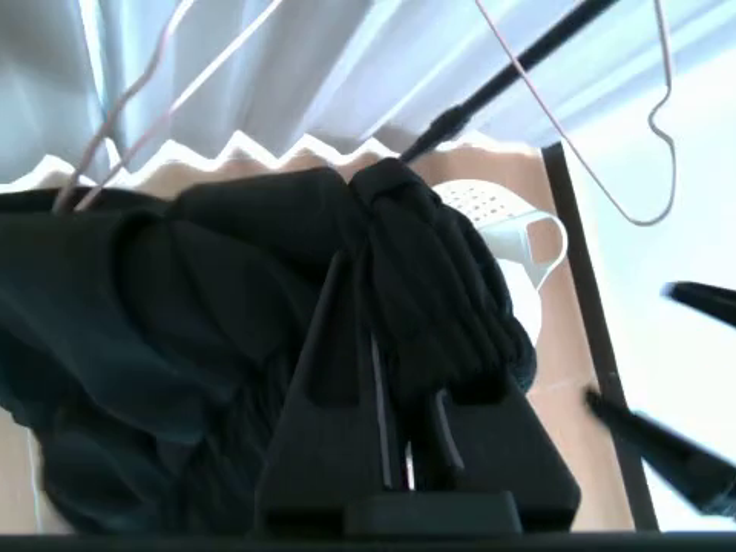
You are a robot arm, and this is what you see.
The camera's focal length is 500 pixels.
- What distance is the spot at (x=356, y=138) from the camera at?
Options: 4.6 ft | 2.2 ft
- 4.6 ft
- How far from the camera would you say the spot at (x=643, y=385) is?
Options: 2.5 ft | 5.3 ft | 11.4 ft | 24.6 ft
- 5.3 ft
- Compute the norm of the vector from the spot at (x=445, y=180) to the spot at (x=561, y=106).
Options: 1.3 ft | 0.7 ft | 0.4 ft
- 1.3 ft
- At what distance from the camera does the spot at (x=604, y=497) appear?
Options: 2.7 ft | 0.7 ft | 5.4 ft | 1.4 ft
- 5.4 ft
